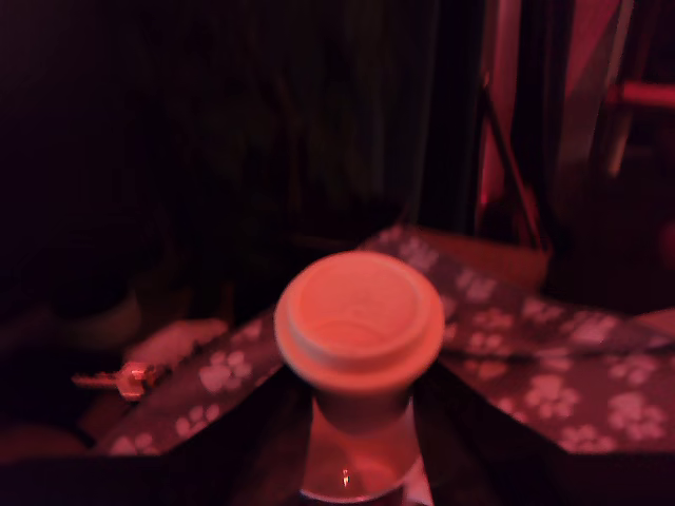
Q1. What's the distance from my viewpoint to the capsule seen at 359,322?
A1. approx. 98 mm

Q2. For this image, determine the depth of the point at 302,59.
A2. approx. 400 mm

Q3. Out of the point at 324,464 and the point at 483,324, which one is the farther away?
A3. the point at 483,324

